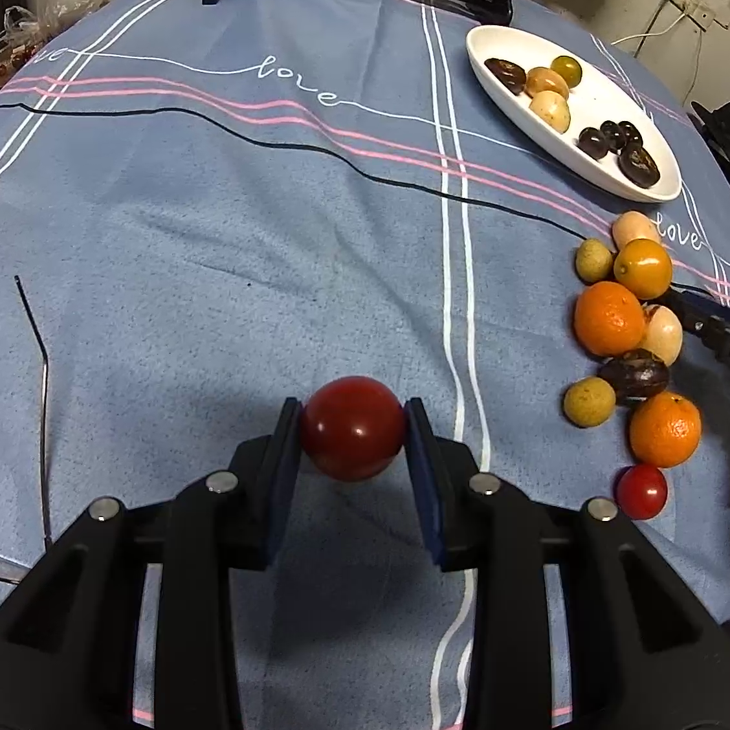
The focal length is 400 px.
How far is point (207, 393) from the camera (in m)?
0.15
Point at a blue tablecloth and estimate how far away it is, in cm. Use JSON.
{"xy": [222, 259], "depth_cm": 17.8}
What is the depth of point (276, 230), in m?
0.19
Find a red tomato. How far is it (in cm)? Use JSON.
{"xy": [352, 427], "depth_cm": 10.4}
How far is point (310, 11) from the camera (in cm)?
31.7
